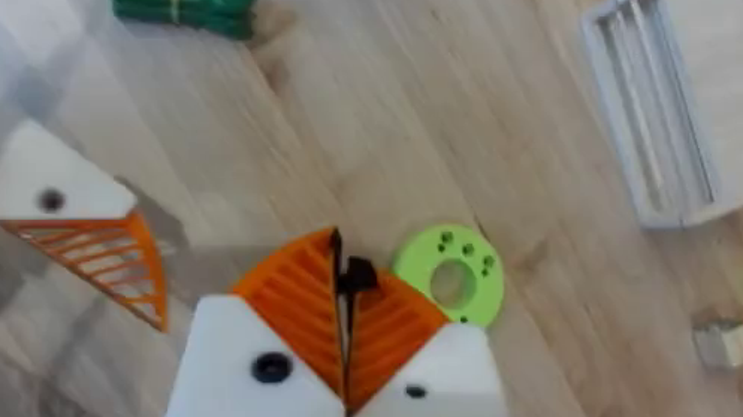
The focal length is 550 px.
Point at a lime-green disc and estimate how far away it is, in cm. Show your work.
Pixel: (446, 244)
Edge pixels: (416, 237), (499, 304)
Size in pixels = sqrt((499 - 416)^2 + (304 - 237)^2) = 107 px
Physical size: about 8.4 cm
Distance = focal length * physical size / size in pixels = 550 * 8.4 / 107 = 43.2 cm
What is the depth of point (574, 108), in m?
0.459
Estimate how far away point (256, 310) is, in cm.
16.2
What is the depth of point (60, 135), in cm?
37.4
